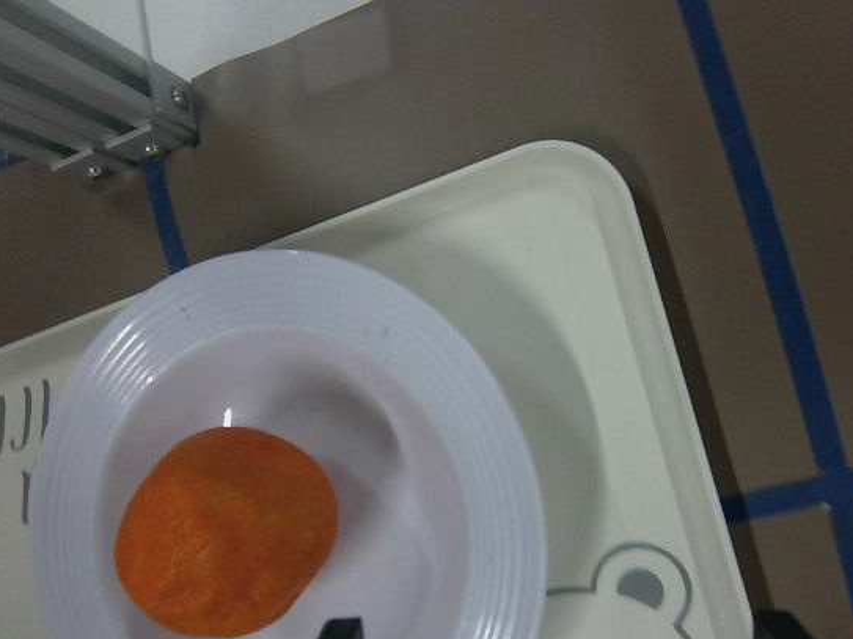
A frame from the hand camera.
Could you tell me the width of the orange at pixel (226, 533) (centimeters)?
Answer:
6.5 centimeters.
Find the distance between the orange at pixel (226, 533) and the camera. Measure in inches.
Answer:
9.2 inches.
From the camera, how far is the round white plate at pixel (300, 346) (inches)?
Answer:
10.9 inches.
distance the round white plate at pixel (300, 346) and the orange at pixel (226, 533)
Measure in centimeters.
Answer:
7.7 centimeters.
